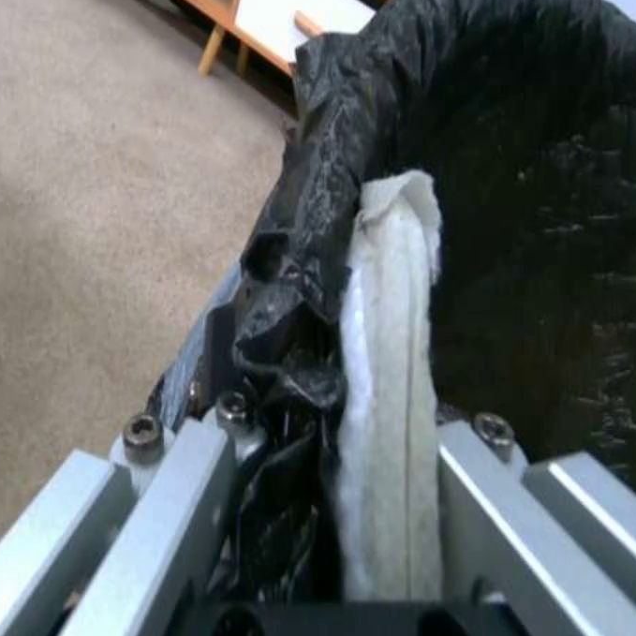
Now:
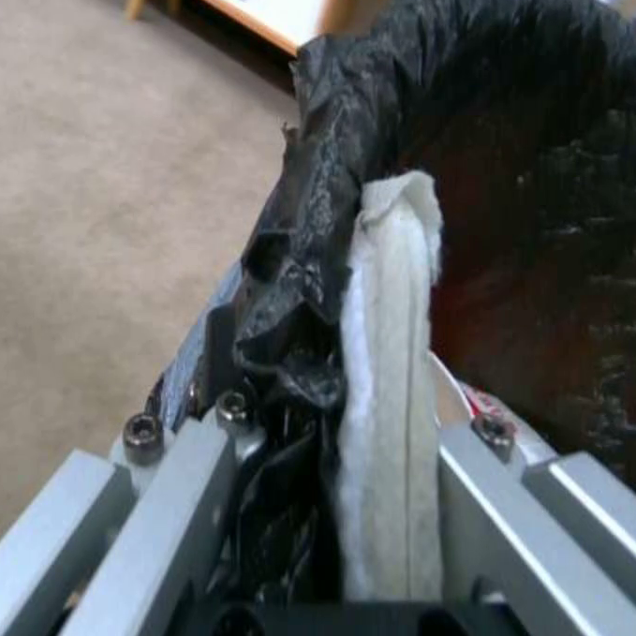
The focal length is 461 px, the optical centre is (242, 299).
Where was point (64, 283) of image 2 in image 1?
[142, 313]
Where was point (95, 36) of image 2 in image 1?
[171, 86]
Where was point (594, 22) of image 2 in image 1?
on the gripper
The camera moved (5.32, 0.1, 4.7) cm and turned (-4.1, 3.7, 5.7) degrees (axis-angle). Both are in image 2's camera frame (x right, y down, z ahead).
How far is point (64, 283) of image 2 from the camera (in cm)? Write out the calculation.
Match in image 1: (142, 313)
Lens distortion: small
Corrected for the turn = (142, 313) rotated by (4.1, -3.7, -5.7) degrees = (111, 292)
Disparity in x = 111 − 64 = 47 px
Pixels from centre = 111 − 242 = -131 px
Depth = (focal length × move right − pixels from centre × move ahead) ÷ disparity = (461 × 5.32 − (-131) × 4.7) ÷ 47 = (2452.52 − (-615.7)) ÷ 47 = 3068.22 ÷ 47 = 65.3 cm
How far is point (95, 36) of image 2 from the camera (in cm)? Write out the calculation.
Match in image 1: (171, 86)
Lens distortion: small, but non-square pixels can throw off triangulation
Estimated depth ≈ 116.2 cm
